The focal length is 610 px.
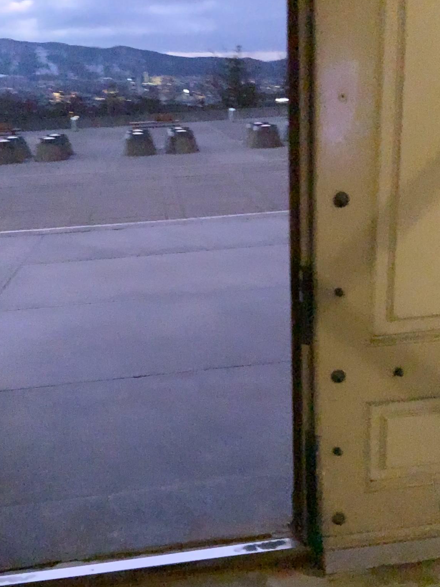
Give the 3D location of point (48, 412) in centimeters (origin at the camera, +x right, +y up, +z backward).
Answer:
(-86, -60, -308)

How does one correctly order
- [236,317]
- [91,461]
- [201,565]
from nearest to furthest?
[201,565] → [91,461] → [236,317]

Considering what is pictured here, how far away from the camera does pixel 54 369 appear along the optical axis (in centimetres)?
358

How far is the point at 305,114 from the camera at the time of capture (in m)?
1.62

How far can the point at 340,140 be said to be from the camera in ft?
5.22

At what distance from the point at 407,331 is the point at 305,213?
47cm

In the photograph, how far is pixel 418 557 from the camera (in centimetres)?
202

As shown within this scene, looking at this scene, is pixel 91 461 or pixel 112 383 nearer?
pixel 91 461

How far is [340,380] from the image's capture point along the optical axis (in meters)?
1.82

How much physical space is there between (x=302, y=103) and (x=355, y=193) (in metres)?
0.28

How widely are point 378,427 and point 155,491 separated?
0.97 metres

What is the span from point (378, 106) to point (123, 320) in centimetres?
298

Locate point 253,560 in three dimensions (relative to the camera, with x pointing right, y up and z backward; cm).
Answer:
(11, -89, -205)

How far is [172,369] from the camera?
349cm

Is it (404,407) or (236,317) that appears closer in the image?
(404,407)

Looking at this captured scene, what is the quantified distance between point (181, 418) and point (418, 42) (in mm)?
1992

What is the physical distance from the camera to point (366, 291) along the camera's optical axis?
174 centimetres

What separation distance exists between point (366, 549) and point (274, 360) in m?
1.58

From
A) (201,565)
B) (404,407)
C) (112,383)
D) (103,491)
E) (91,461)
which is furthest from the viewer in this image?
(112,383)

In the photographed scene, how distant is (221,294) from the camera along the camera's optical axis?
4648 mm

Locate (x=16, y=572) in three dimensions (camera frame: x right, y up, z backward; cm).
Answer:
(-66, -90, -199)

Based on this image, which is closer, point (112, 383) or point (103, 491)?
point (103, 491)

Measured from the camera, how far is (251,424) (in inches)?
112
